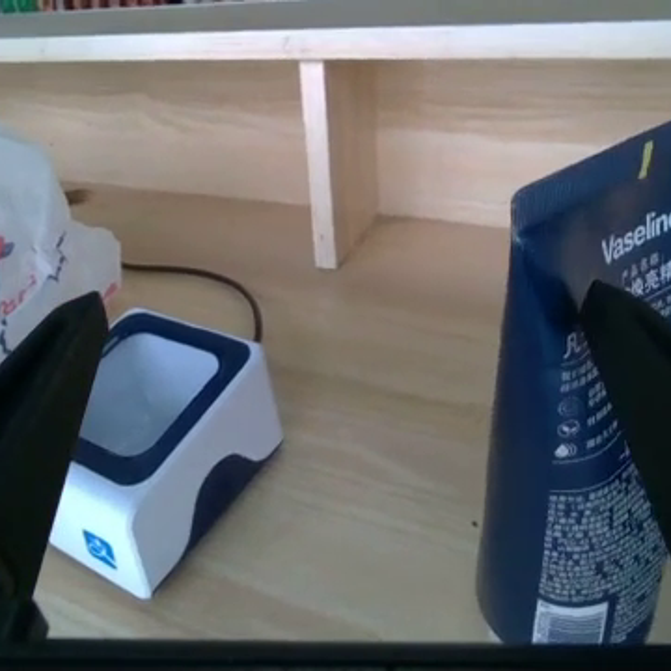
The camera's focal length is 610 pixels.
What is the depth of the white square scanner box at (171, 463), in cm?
26.6
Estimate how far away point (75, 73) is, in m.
0.60
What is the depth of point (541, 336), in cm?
12.1
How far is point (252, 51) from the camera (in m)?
0.39
